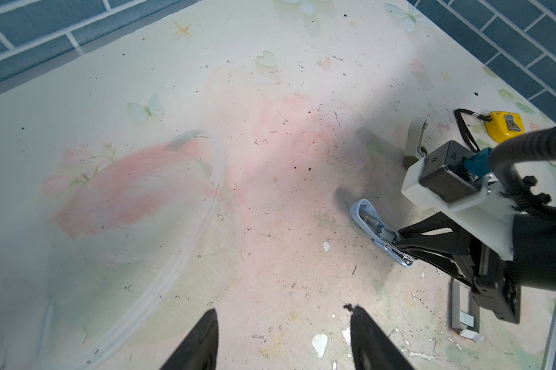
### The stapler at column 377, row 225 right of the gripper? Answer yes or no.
Yes

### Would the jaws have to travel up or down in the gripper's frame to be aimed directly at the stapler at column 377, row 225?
Down

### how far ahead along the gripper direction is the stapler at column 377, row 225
18.6 centimetres

